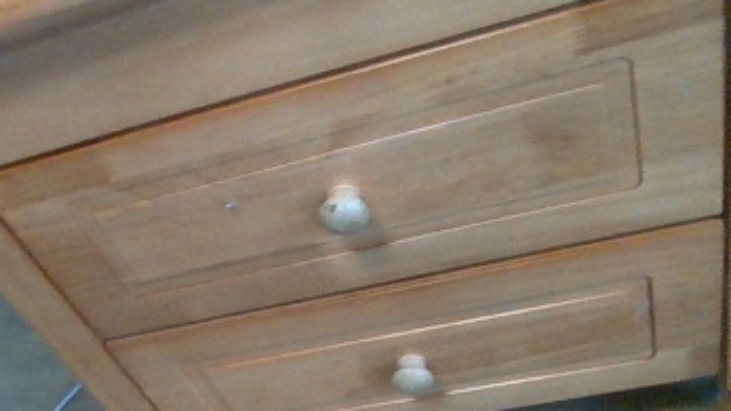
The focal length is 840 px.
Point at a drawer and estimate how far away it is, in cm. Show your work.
Position in the image: (616, 315)
Edge pixels: (161, 408), (718, 295)
Size in pixels = sqrt((718 - 161)**2 + (408 - 295)**2) = 568 px
Physical size ~ 37.1 cm
Distance from the camera = focal length * physical size / size in pixels = 840 * 37.1 / 568 = 54.9 cm
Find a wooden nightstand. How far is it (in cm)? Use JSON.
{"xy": [348, 89], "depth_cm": 39.5}
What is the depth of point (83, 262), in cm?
49.4
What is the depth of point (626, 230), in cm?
45.1
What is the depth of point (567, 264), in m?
0.472
